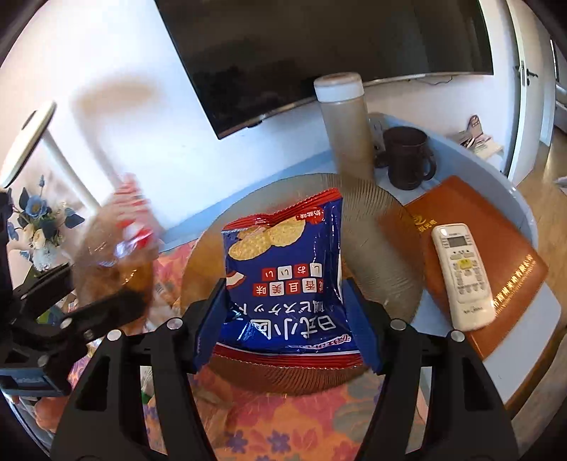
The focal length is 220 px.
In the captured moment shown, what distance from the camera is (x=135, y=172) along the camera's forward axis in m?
0.38

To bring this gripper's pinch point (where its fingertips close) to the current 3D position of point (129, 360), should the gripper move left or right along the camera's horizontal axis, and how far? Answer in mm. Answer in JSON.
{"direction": "left", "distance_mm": 57}

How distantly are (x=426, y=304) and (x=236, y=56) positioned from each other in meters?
0.41

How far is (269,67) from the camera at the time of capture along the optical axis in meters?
0.27

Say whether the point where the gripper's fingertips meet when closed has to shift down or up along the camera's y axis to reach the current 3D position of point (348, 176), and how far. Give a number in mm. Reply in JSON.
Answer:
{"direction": "up", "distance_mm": 103}

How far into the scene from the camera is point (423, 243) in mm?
227

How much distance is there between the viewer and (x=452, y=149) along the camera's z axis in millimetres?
252

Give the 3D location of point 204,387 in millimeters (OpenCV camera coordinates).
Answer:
(-98, 198, 207)

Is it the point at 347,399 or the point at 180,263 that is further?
the point at 180,263

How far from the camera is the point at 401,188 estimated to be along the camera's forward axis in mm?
333

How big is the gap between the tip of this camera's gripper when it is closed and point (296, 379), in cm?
8.3

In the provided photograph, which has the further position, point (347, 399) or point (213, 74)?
point (213, 74)

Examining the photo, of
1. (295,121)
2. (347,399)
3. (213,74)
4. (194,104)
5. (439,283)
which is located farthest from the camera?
(295,121)

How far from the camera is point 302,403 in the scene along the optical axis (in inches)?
6.67

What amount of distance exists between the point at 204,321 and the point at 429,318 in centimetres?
23.1

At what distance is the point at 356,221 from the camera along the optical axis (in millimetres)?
251

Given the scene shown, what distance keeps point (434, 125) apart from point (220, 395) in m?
0.85

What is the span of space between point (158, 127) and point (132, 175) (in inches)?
4.77

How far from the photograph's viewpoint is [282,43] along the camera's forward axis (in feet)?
0.80

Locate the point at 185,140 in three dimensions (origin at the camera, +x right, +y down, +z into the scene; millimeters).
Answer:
(-199, -177, 386)

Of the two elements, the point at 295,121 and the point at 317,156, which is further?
the point at 317,156

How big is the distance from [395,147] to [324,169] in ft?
0.62

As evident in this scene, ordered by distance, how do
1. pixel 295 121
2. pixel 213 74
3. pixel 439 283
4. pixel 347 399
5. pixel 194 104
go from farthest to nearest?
1. pixel 295 121
2. pixel 194 104
3. pixel 213 74
4. pixel 439 283
5. pixel 347 399

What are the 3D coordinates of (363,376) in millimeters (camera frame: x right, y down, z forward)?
(79, 147, 170)

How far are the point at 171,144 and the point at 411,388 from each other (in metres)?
0.48

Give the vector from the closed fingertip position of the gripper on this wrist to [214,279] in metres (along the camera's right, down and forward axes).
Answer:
(-0.089, 0.029, 0.133)

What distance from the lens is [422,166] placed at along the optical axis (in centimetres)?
28.3
